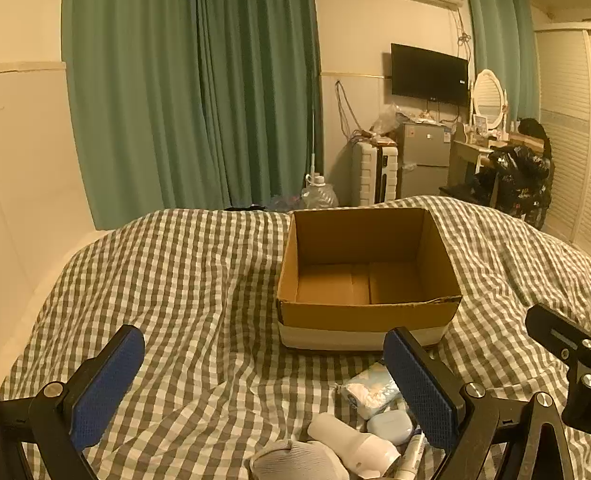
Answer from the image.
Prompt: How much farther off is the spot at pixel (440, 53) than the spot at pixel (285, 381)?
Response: Approx. 148.6 centimeters

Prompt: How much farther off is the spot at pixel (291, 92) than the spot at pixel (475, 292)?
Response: Approx. 172.4 centimeters

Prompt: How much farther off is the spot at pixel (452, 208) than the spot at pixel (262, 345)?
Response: Approx. 16.0 centimeters

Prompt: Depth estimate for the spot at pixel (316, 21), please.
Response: Approx. 179.7 centimeters

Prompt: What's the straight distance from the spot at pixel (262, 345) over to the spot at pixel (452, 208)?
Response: Approx. 44.2 centimeters

